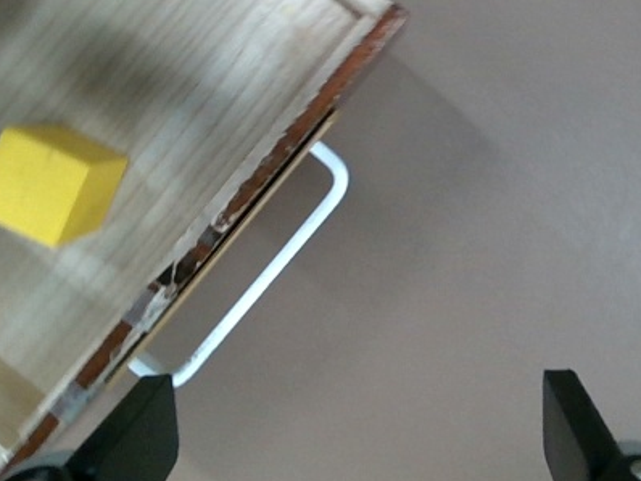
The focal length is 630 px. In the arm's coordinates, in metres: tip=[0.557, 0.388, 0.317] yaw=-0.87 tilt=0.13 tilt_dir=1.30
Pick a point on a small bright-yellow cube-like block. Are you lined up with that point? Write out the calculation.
Small bright-yellow cube-like block: pixel (52, 179)
Where the gripper would land: (413, 229)
Error right in the picture ≈ -0.178 m
Error up in the picture ≈ 0.048 m
Picture right, in the arm's axes = (cos(yaw), sin(yaw)) = (cos(-0.87), sin(-0.87)) = (0.645, -0.764)
Picture up, in the arm's axes = (-sin(yaw), cos(yaw)) = (0.764, 0.645)
Move = error right × picture right + error up × picture up = -0.178 × (0.645, -0.764) + 0.048 × (0.764, 0.645) = (-0.078, 0.167) m
Goal = tip + move = (0.557, 0.388) + (-0.078, 0.167) = (0.479, 0.555) m
Length of the move = √((-0.078)² + 0.167²) = 0.184 m
Lined up (within 0.02 m)? 0.184 ≥ 0.02, so no
